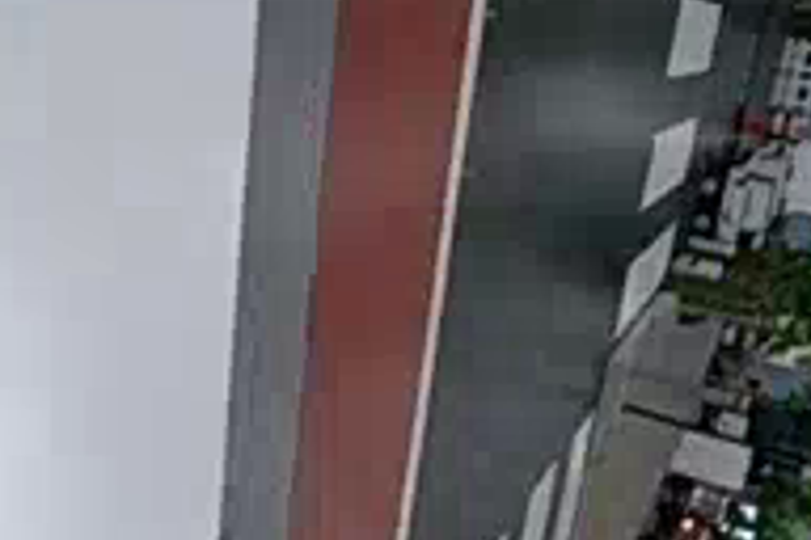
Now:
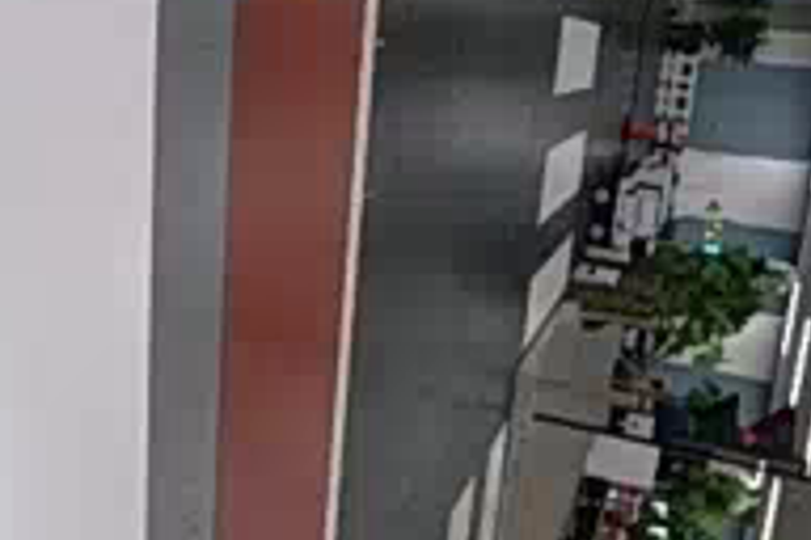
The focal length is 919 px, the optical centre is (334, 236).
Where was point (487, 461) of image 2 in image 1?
[571, 450]
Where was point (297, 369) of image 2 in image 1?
[384, 340]
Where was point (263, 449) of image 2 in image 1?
[345, 418]
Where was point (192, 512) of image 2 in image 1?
[270, 474]
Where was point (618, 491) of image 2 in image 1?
[705, 490]
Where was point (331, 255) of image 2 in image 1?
[425, 228]
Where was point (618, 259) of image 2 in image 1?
[722, 252]
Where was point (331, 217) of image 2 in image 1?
[428, 189]
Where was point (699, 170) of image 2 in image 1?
out of view
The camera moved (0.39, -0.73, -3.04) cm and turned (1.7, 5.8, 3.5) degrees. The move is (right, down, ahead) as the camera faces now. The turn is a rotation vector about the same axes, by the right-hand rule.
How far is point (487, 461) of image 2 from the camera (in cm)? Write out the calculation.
Match in image 1: (571, 450)
Lens distortion: small
Corrected for the turn = (571, 450) rotated by (-1.7, -5.8, -3.5) degrees = (488, 462)
Disparity in x = 488 - 487 = 1 px, too small to triangulate
Depth by eye: about 628.2 cm
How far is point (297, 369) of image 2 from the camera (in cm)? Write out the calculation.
Match in image 1: (384, 340)
Lens distortion: small
Corrected for the turn = (384, 340) rotated by (-1.7, -5.8, -3.5) degrees = (298, 367)
Disparity in y = 367 - 369 = -2 px, too small to triangulate
Depth by eye: about 286.2 cm
